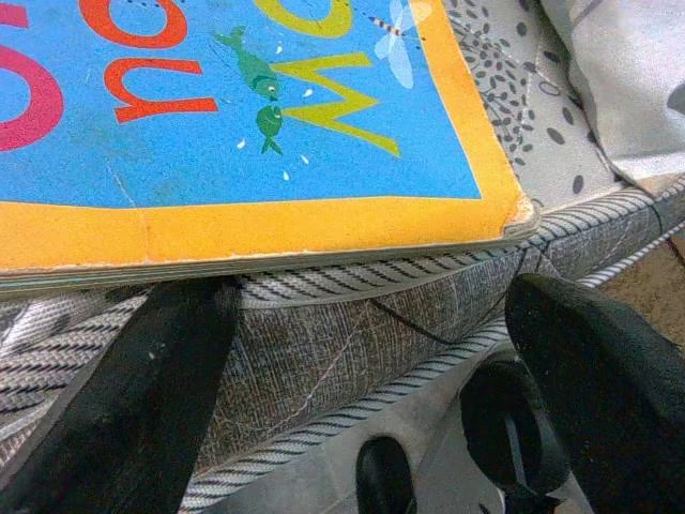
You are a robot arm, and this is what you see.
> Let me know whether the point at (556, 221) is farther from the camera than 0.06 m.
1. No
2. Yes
2
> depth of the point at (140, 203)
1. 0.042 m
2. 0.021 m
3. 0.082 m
3
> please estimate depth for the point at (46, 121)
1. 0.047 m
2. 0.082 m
2
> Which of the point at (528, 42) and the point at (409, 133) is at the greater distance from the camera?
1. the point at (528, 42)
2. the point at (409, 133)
1
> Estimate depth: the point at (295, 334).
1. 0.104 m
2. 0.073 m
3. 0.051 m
1
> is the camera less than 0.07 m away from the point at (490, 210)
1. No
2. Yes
1
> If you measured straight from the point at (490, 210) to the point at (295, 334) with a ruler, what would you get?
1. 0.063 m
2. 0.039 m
1
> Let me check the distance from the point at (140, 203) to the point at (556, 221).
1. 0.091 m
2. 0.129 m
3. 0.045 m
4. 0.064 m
2
